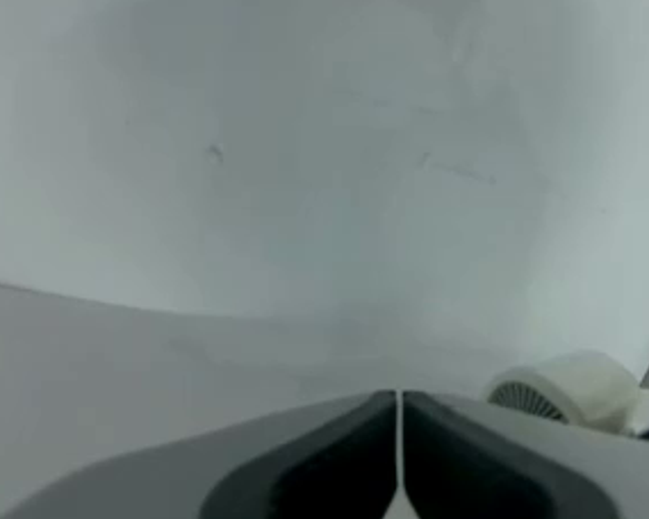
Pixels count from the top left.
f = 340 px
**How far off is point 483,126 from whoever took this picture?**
About 25.4 cm

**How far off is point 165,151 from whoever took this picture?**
About 21.0 cm

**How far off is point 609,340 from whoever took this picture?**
About 45.0 cm

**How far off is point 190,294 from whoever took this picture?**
About 25.0 cm

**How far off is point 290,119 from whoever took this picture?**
About 22.0 cm

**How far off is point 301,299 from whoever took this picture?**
About 27.3 cm

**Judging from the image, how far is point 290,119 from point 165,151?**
About 8.3 cm

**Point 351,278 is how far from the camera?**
About 27.7 cm

